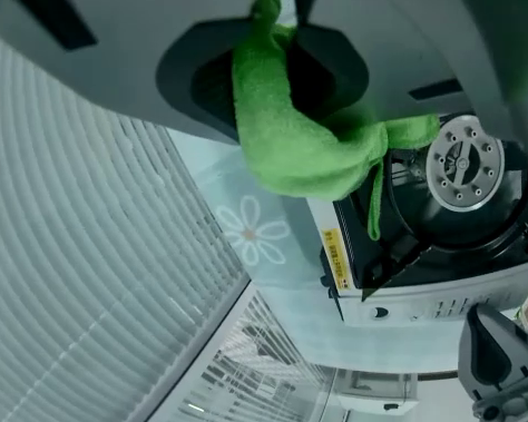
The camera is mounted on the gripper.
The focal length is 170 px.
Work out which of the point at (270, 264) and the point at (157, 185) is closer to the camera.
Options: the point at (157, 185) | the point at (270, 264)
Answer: the point at (157, 185)
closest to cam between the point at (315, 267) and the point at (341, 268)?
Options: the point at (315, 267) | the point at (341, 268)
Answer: the point at (341, 268)
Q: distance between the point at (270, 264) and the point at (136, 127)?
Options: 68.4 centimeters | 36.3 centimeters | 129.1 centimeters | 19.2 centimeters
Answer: 36.3 centimeters
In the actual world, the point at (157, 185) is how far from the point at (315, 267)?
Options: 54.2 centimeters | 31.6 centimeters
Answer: 31.6 centimeters
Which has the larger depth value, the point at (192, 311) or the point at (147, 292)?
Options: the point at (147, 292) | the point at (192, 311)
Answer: the point at (192, 311)
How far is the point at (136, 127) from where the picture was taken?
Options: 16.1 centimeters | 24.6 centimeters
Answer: 24.6 centimeters
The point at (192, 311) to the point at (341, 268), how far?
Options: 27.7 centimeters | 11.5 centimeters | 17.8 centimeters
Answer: 27.7 centimeters
